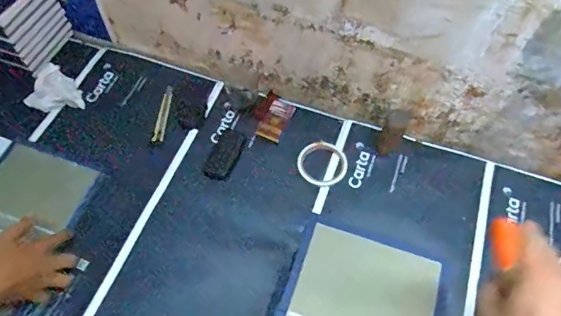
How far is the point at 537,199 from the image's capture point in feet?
2.67

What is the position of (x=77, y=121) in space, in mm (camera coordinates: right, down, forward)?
(-435, -78, 901)

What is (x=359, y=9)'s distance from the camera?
691 mm

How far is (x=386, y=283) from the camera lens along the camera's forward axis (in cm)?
53.7

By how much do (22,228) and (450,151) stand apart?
80.1cm

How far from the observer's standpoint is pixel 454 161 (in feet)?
2.80

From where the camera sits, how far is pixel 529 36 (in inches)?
24.33

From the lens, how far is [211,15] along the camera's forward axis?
834 millimetres

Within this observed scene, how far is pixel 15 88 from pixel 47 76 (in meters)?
0.24

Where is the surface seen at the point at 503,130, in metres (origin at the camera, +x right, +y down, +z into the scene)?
(0.416, -0.052, 0.784)

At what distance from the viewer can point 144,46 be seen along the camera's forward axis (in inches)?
38.29

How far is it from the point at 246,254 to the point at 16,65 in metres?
0.71

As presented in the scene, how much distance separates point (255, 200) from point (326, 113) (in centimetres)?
25.4

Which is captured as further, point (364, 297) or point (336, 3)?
point (336, 3)

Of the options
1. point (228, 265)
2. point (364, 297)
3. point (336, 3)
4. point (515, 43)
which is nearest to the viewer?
point (364, 297)

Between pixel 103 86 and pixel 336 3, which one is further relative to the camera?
pixel 103 86

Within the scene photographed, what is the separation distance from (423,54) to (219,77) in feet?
1.43

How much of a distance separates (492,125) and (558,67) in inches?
6.74

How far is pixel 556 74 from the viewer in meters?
0.65

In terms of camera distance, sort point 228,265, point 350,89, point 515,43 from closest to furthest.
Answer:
point 515,43 < point 228,265 < point 350,89

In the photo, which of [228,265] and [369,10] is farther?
[228,265]

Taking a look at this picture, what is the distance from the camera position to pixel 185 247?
0.77 m

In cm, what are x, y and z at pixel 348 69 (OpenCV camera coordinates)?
(13.1, -17.1, 81.6)
